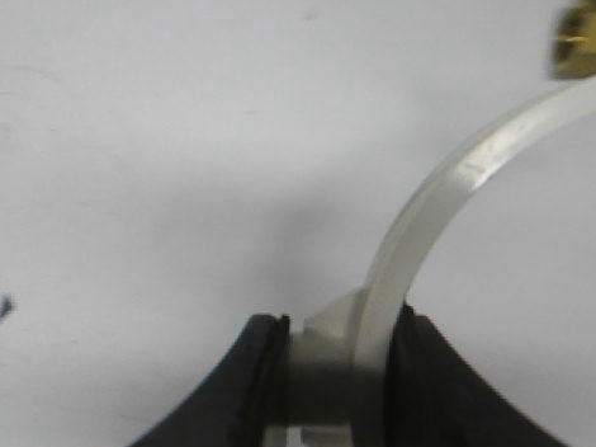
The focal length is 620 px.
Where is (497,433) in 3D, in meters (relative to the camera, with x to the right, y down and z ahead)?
(0.025, 0.026, 0.078)

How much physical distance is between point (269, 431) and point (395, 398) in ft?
0.08

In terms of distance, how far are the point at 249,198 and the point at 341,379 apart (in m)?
0.11

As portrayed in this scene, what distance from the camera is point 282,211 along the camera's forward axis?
220mm

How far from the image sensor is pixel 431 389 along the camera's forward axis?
0.09 m

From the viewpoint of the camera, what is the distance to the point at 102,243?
0.707 ft

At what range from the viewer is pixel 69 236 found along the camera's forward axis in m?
0.21

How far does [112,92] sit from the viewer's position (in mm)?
217

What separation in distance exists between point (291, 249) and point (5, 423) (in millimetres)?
109

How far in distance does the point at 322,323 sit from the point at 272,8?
138mm

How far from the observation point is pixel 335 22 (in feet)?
0.73

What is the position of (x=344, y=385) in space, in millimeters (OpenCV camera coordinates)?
(9, 32, 123)

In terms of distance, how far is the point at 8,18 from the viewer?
8.45 inches

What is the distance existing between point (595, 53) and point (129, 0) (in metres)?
0.16

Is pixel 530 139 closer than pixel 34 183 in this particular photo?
Yes

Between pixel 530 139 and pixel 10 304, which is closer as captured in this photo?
pixel 530 139

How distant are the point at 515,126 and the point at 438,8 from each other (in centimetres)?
12.9

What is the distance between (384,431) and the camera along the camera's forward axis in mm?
118

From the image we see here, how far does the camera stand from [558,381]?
0.23 m

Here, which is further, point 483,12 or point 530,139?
point 483,12

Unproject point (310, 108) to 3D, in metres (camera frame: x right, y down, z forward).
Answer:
(0.004, -0.041, 0.222)
